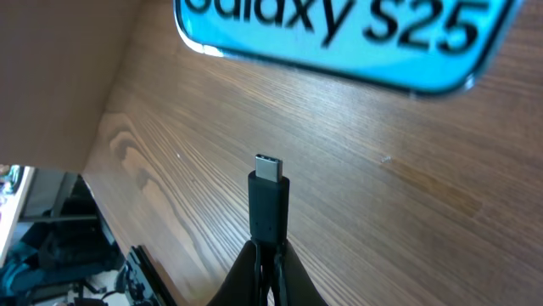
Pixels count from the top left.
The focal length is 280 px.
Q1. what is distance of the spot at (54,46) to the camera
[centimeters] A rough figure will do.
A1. Seen from the camera, the spot at (54,46) lies at a depth of 61 cm.

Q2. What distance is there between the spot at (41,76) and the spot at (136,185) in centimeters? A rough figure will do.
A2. Between the spot at (41,76) and the spot at (136,185), the distance is 34 cm.

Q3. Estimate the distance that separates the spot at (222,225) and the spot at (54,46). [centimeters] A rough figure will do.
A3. As the crow flies, the spot at (222,225) to the spot at (54,46) is 58 cm.

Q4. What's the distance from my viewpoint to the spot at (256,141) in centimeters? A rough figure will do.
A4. From the look of it, the spot at (256,141) is 39 cm from the camera.

